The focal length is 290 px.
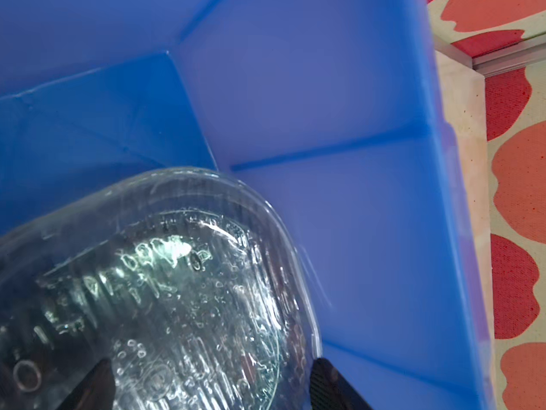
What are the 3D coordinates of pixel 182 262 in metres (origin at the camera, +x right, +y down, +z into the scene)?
(-0.036, 0.021, 0.109)

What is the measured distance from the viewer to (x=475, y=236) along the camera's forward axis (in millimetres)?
503

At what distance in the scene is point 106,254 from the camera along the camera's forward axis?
0.086 meters

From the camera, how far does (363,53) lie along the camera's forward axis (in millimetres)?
86

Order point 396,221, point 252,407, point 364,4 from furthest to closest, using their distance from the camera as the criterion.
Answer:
point 252,407 > point 396,221 > point 364,4

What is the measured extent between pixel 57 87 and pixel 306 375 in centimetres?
15.8

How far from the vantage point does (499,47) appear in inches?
22.21

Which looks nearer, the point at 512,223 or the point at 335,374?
the point at 335,374

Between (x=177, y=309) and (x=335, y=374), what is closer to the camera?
(x=335, y=374)

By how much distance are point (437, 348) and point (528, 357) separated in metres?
0.645

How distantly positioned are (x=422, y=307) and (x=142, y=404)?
10.6 cm

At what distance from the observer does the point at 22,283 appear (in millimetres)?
68

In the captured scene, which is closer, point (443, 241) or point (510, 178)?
point (443, 241)

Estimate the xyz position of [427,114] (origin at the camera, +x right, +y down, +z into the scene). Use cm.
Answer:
(3.9, -2.2, 8.7)

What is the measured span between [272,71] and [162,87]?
5.5 centimetres

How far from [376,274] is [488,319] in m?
0.543

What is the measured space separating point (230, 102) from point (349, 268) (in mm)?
80

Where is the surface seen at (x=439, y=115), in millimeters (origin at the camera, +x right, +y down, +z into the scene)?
(44, -23, 90)

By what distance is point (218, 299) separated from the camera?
12.1cm

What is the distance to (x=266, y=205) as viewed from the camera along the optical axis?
13.0 centimetres

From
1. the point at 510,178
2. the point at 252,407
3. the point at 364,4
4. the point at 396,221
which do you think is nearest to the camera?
the point at 364,4

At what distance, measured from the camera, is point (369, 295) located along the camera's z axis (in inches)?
4.97

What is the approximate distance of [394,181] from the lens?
9.8cm
